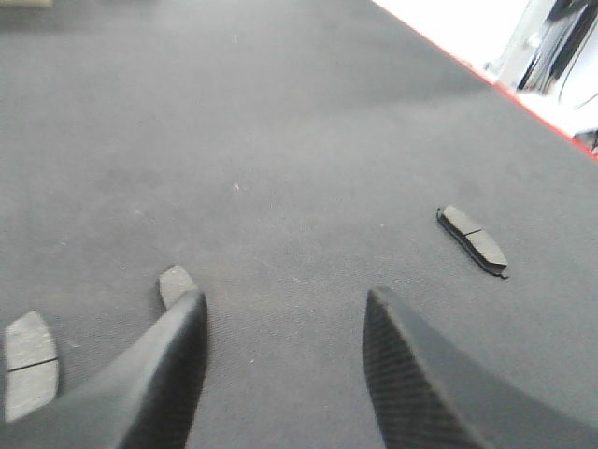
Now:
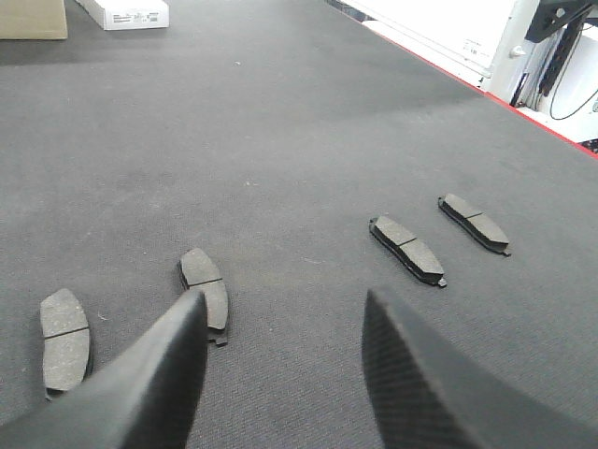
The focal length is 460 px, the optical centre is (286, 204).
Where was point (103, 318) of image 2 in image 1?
[74, 345]
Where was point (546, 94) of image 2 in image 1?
[557, 77]
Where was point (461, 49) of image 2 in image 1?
[472, 33]
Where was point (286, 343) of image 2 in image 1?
[267, 378]
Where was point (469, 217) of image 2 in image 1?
[468, 234]
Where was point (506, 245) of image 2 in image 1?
[504, 267]
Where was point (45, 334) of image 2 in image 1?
[9, 366]
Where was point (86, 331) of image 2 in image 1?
[54, 363]
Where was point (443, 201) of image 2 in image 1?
[442, 214]
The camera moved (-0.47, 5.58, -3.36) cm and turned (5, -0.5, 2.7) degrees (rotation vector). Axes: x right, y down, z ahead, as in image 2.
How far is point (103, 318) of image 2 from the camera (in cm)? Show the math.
Match in image 1: (74, 345)
Lens distortion: small
Without the rotation = (74, 345) rotated by (-5, 0.5, -2.7) degrees = (80, 400)
Parallax in y = 400 − 318 = 82 px
Pixels from centre = 400 − 204 = 196 px
Depth = (focal length × move down − pixels from centre × move ahead) ÷ parallax = (460 × 5.58 − 196 × (-3.36)) ÷ 82 = (2566.8 − (-658.56)) ÷ 82 = 3225.36 ÷ 82 = 39.3 cm
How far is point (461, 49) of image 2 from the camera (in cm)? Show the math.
Match in image 1: (472, 33)
Lens distortion: small
Without the rotation = (472, 33) rotated by (-5, 0.5, -2.7) degrees = (464, 69)
Parallax in y = 69 − 49 = 20 px
Pixels from centre = 69 − 204 = -135 px
Depth = (focal length × move down − pixels from centre × move ahead) ÷ parallax = (460 × 5.58 − (-135) × (-3.36)) ÷ 20 = (2566.8 − 453.6) ÷ 20 = 2113.2 ÷ 20 = 105.7 cm
